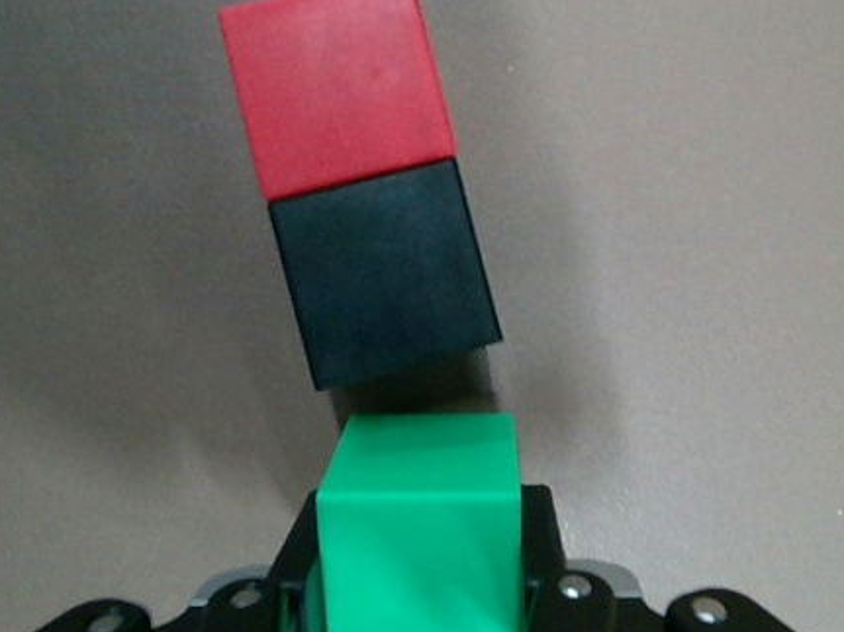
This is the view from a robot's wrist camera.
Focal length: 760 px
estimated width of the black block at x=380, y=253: 0.033 m.
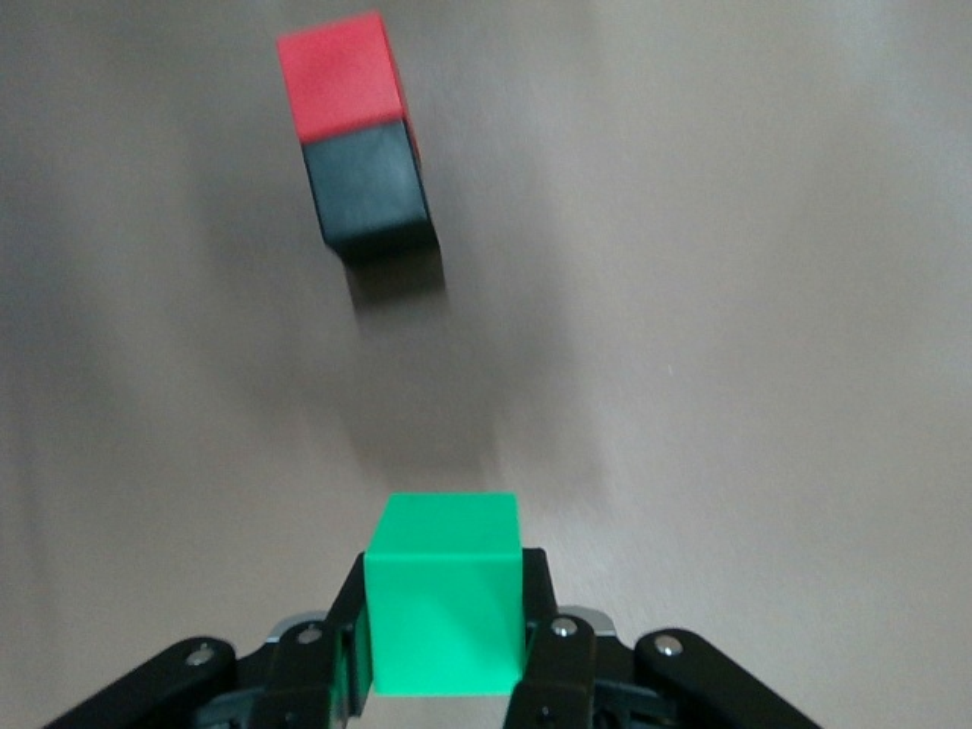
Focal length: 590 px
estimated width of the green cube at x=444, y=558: 0.033 m.
